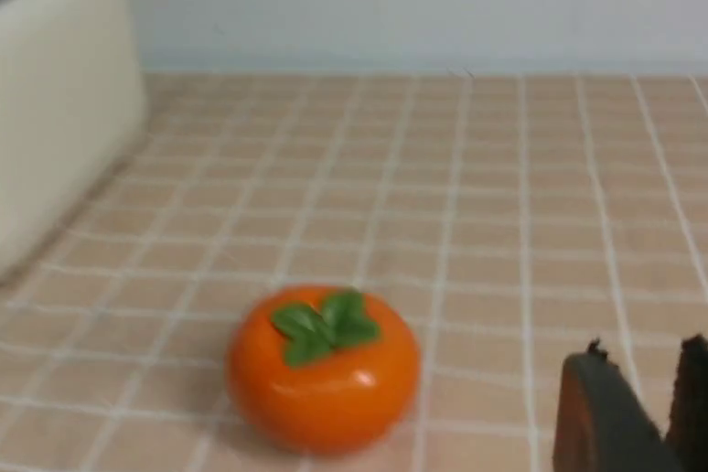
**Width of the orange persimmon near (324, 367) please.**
8.3cm

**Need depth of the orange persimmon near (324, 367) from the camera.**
33.6cm

